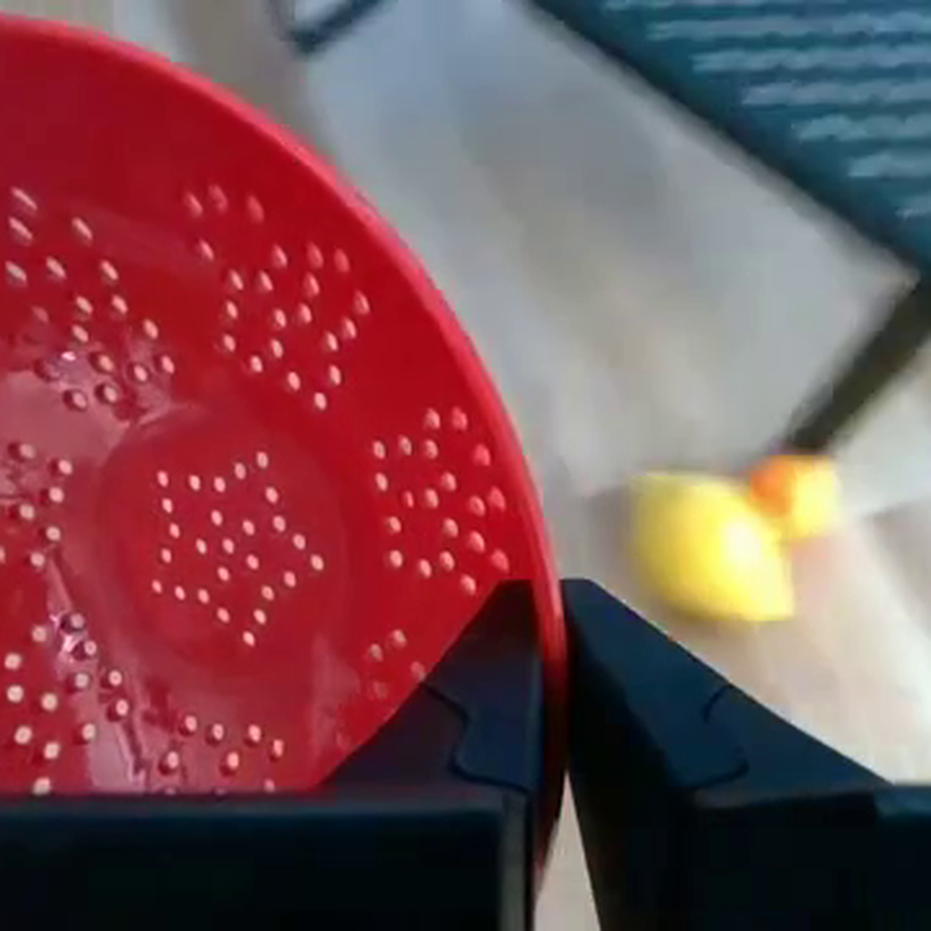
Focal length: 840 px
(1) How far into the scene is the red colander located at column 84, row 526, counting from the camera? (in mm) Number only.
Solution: 148
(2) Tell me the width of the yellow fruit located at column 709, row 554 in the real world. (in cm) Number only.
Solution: 4.9
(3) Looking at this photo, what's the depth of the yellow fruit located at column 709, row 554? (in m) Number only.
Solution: 0.270
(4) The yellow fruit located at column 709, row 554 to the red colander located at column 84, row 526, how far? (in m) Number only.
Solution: 0.189
